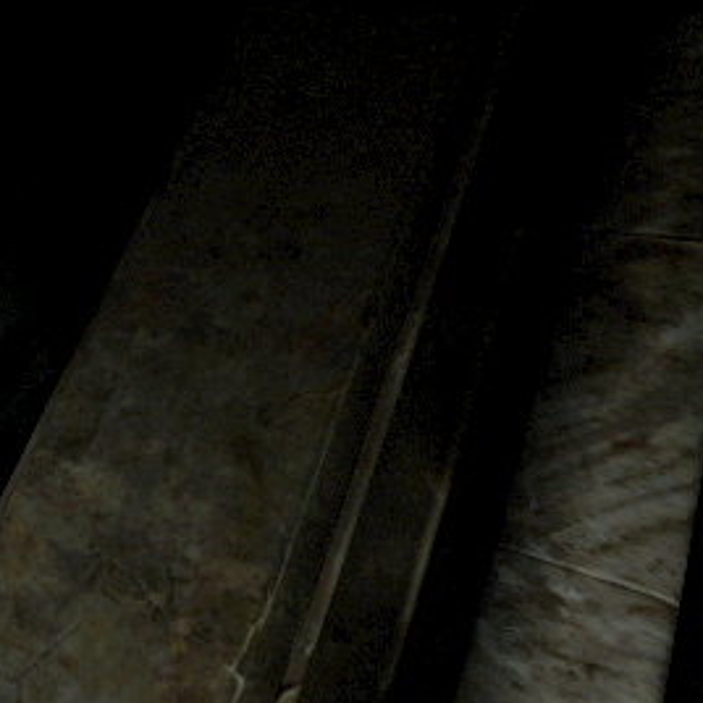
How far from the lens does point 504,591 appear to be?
1.17m

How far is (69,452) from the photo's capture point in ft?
4.25

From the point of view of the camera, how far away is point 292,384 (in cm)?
123

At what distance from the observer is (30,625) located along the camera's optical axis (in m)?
1.19

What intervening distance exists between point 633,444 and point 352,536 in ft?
1.22

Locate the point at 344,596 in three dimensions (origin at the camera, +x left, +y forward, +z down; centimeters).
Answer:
(3, 120, 32)

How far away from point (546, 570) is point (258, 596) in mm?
355

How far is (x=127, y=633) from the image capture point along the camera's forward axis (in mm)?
1139

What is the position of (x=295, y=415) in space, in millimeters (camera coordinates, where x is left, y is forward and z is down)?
(89, 1204, 83)

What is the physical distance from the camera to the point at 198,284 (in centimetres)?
136

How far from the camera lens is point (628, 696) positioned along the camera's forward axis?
1.09 meters

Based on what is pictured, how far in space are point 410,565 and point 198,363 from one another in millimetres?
407

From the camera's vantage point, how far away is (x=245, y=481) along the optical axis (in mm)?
1183

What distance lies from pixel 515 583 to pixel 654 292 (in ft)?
1.44

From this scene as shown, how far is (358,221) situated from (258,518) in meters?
0.47

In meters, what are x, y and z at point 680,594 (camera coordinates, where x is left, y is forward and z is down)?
(-0.35, 1.13, 0.26)

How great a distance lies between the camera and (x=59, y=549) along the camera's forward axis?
1.22 m
